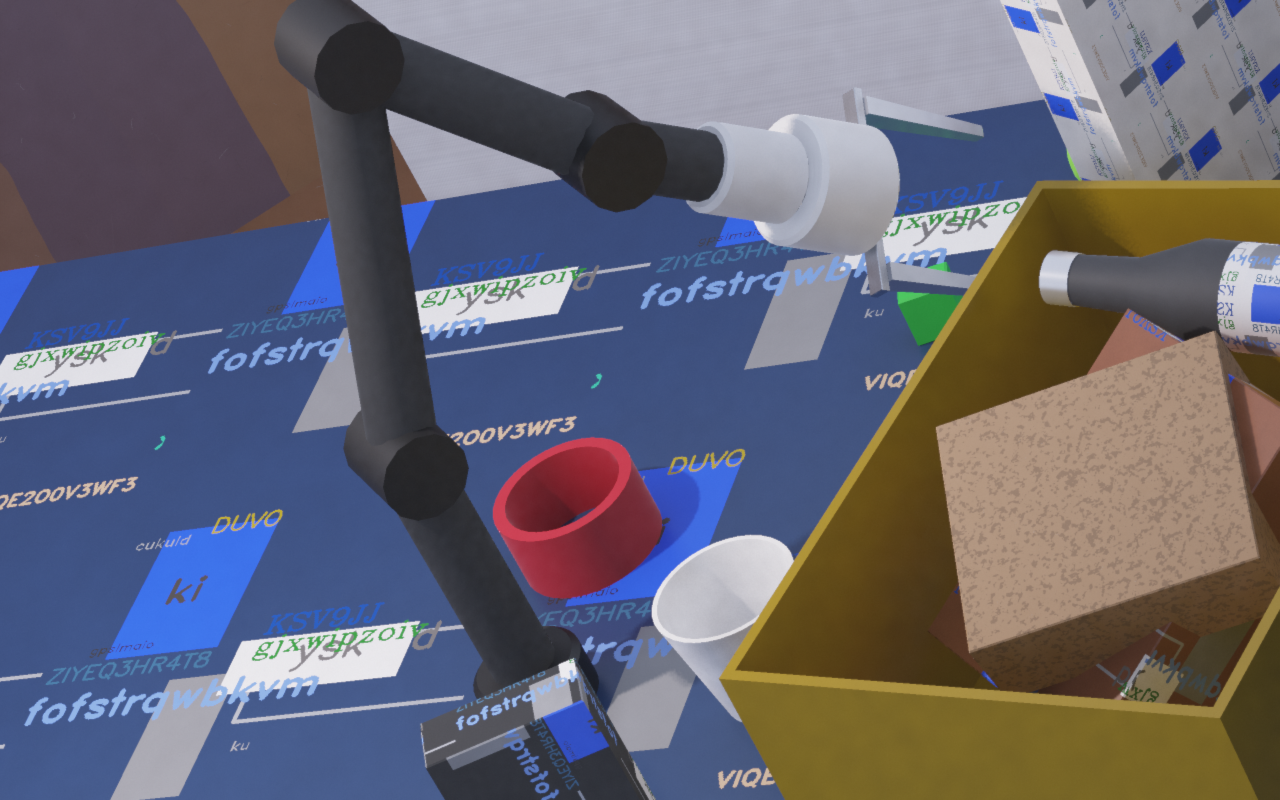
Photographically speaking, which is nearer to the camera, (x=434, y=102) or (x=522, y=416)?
(x=434, y=102)

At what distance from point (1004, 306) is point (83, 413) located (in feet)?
2.785

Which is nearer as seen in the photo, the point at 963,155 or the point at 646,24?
the point at 963,155

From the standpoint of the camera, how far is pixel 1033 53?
2623mm

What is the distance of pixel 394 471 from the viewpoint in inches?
102.52

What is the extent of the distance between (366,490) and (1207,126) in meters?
0.642

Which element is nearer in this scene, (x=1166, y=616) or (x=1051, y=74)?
(x=1166, y=616)

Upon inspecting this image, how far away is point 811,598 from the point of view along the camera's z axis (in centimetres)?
246.8

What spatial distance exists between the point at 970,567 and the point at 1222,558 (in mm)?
140

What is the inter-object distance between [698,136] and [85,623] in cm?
63.1

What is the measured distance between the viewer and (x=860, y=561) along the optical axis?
8.213 ft

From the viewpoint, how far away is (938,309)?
9.359ft

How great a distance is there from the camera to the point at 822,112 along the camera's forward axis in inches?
157.96

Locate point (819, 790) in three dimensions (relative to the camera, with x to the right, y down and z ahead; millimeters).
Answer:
(94, 205, 2443)

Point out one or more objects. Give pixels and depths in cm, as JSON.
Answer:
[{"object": "bottle", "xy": [1180, 289], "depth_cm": 250.8}, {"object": "box", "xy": [1105, 515], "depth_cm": 239.9}]

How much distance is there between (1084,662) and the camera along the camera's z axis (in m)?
2.410

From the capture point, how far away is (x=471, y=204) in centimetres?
321.8

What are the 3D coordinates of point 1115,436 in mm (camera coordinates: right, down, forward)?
(248, 19, 2422)
